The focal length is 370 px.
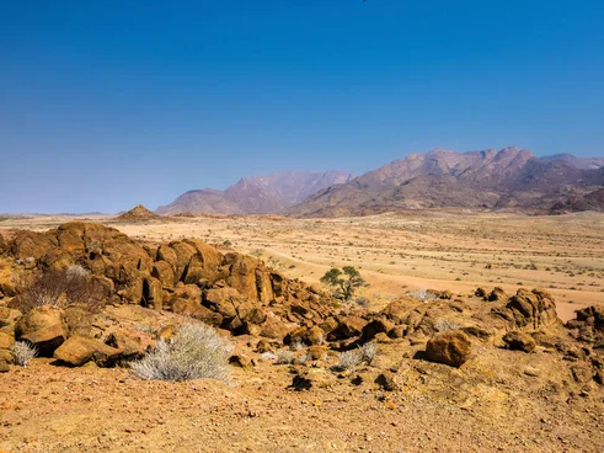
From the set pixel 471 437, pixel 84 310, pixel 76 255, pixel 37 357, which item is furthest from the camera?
pixel 76 255

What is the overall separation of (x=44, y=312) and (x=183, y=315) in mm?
4746

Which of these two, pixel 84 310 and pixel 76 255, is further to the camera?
pixel 76 255

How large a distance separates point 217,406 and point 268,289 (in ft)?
32.5

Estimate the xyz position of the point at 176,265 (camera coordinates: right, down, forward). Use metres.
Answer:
(-4.82, 1.52, 14.63)

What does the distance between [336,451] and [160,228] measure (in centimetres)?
6740

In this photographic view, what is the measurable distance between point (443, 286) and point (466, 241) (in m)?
43.7

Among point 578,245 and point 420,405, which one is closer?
point 420,405

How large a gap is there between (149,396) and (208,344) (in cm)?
187

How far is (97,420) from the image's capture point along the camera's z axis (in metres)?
5.19

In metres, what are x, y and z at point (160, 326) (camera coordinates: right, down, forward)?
(-3.82, 2.74, 10.33)

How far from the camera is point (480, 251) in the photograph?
170 feet

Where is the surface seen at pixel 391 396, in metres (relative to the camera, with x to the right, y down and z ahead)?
(1.61, 3.03, 6.46)

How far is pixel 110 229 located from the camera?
675 inches

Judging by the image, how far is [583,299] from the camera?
22.4 metres

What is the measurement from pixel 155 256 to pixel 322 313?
23.4 feet

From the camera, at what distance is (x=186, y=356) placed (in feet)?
23.0

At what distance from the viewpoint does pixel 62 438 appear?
4736 millimetres

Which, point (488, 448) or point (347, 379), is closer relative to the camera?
point (488, 448)

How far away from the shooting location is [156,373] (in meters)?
6.76

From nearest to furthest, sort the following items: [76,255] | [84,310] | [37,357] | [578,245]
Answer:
1. [37,357]
2. [84,310]
3. [76,255]
4. [578,245]

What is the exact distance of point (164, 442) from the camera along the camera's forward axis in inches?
190

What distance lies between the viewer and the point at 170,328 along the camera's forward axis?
893 cm
